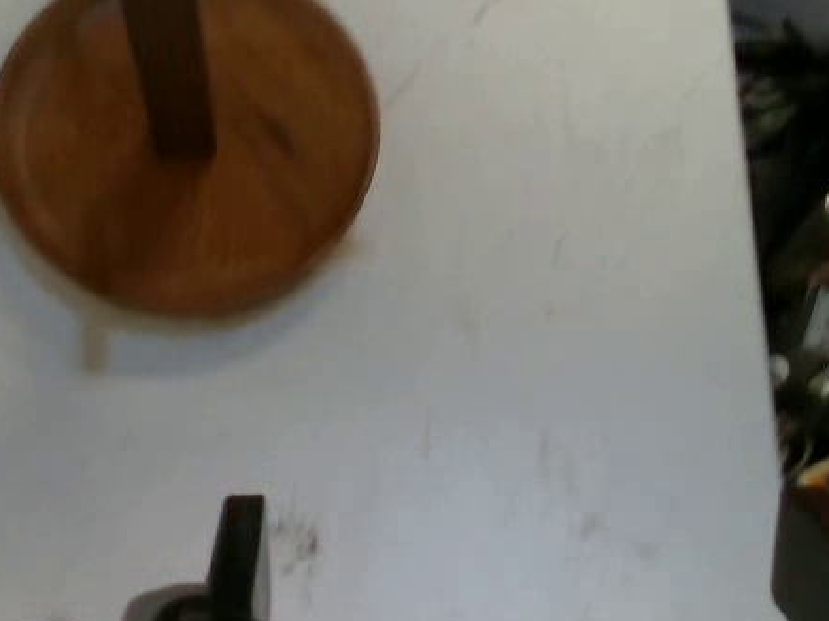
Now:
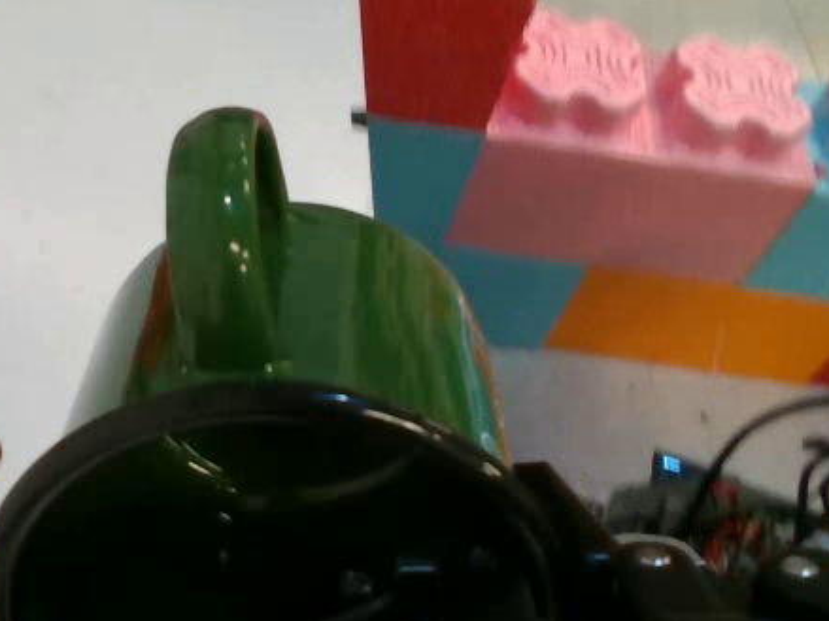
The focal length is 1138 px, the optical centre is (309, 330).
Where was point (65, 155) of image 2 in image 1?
out of view
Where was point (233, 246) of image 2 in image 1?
out of view
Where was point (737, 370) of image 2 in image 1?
out of view
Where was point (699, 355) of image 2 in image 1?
out of view
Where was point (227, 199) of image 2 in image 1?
out of view
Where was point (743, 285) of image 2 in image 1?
out of view
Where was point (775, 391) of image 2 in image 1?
out of view
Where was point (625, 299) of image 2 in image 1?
out of view
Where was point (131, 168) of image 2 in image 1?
out of view
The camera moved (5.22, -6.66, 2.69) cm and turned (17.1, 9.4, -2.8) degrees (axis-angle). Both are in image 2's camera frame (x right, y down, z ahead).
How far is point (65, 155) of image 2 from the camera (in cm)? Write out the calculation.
In image 1: out of view, so can't triangulate
Depth by eye ≈ 55.8 cm
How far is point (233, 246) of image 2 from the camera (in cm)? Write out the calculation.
In image 1: out of view, so can't triangulate
Depth by eye ≈ 13.9 cm
